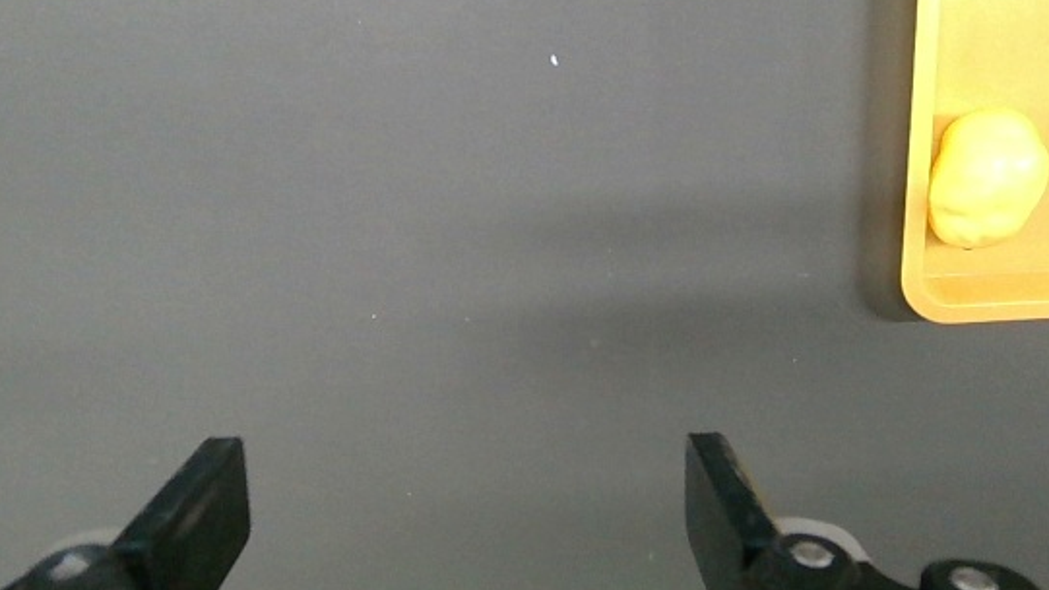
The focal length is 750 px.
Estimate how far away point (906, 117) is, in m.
0.510
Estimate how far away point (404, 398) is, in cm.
55.3
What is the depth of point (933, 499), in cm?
57.3
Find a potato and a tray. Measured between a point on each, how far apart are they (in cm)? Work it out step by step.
Potato: at (987, 177), depth ≈ 46.6 cm
Tray: at (918, 115), depth ≈ 48.2 cm
Offset across the image ≈ 5.4 cm
Depth offset = 48.2 - 46.6 = 1.6 cm
Total distance = sqrt(offset across the image^2 + depth offset^2) = sqrt(5.4^2 + 1.6^2) = 5.6 cm
